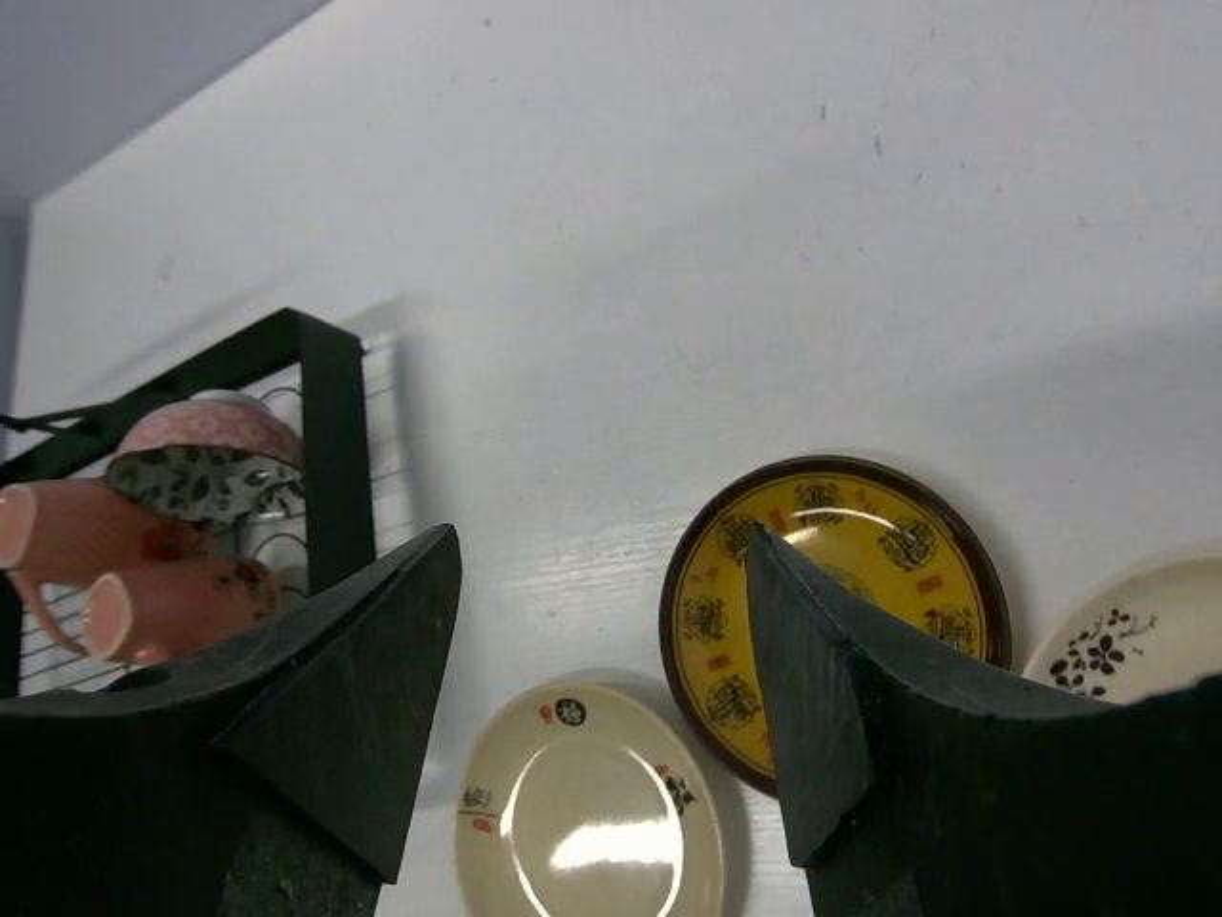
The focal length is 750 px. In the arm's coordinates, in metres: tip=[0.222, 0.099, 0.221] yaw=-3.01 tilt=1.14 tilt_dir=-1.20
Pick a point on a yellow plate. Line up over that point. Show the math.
Yellow plate: pixel (860, 554)
Spot straight below the gripper: (842, 582)
Gap right in the image ≈ 0.010 m
Gap up in the image ≈ 0.012 m
Image right, in the arm's axes = (cos(yaw), sin(yaw)) = (cos(-3.01), sin(-3.01)) = (-0.991, -0.131)
Image up, in the arm's axes = (-sin(yaw), cos(yaw)) = (0.131, -0.991)
Move = gap right * image right + gap up * image up = 0.010 * (-0.991, -0.131) + 0.012 * (0.131, -0.991) = (-0.008, -0.013) m
Target = tip + move = (0.222, 0.099) + (-0.008, -0.013) = (0.214, 0.086) m
Length of the move = sqrt((-0.008)^2 + (-0.013)^2) = 0.015 m
Lined up before the move (within 0.02 m)? 0.015 < 0.02, so yes
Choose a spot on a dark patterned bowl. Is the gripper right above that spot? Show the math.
Dark patterned bowl: pixel (203, 465)
Spot straight below the gripper: (842, 582)
Gap right in the image ≈ -0.393 m
Gap up in the image ≈ 0.079 m
Image right, in the arm's axes = (cos(yaw), sin(yaw)) = (cos(-3.01), sin(-3.01)) = (-0.991, -0.131)
Image up, in the arm's axes = (-sin(yaw), cos(yaw)) = (0.131, -0.991)
Move = gap right * image right + gap up * image up = -0.393 * (-0.991, -0.131) + 0.079 * (0.131, -0.991) = (0.400, -0.027) m
Target = tip + move = (0.222, 0.099) + (0.400, -0.027) = (0.622, 0.072) m
Length of the move = sqrt(0.400^2 + (-0.027)^2) = 0.401 m
Lined up (within 0.02 m)? 0.401 >= 0.02, so no
